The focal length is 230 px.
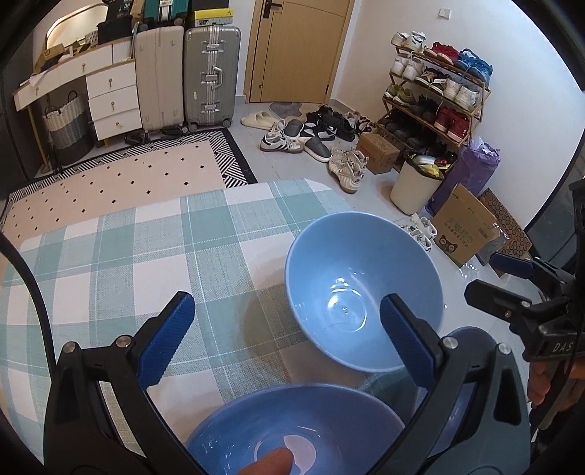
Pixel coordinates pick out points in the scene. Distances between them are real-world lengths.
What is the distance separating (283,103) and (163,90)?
5.339 feet

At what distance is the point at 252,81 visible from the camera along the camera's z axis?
223.7cm

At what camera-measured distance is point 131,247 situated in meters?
0.29

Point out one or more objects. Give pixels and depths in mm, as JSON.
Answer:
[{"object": "checked bench", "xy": [109, 263], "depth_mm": 265}]

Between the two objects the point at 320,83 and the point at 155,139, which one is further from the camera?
the point at 320,83

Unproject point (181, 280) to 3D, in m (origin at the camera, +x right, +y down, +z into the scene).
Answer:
(-0.149, 0.071, 0.280)

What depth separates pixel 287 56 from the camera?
211.2 centimetres

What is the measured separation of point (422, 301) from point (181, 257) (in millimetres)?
342

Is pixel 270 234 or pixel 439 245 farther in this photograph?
pixel 439 245

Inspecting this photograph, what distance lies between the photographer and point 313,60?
2255mm

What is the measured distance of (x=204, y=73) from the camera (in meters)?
1.39

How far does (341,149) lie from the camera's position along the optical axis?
1.86m

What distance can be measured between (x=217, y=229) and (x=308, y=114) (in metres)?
2.10

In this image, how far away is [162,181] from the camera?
4.592 ft

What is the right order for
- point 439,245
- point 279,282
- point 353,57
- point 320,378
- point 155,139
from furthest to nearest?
point 353,57 → point 155,139 → point 439,245 → point 279,282 → point 320,378

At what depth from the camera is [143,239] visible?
1.012 feet

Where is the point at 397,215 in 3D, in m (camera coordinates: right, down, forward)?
(0.776, -0.097, 1.460)

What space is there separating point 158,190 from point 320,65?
2493mm
